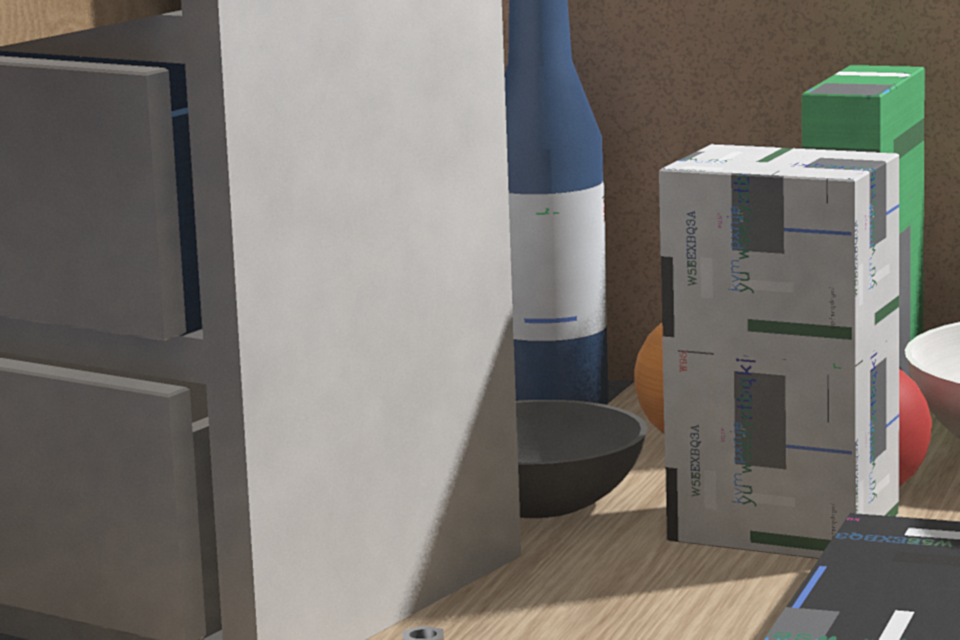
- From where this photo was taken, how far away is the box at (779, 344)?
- Roughly 109.7 centimetres.
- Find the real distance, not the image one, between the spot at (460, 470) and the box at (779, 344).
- Approximately 14.3 centimetres.
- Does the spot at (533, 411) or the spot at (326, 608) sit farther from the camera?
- Probably the spot at (533, 411).
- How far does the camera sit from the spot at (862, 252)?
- Depth: 108.1 centimetres.
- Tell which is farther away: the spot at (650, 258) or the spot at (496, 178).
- The spot at (650, 258).
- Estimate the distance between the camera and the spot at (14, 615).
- Somewhere near 105.6 centimetres.
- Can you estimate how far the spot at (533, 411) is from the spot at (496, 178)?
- Just about 18.6 centimetres.
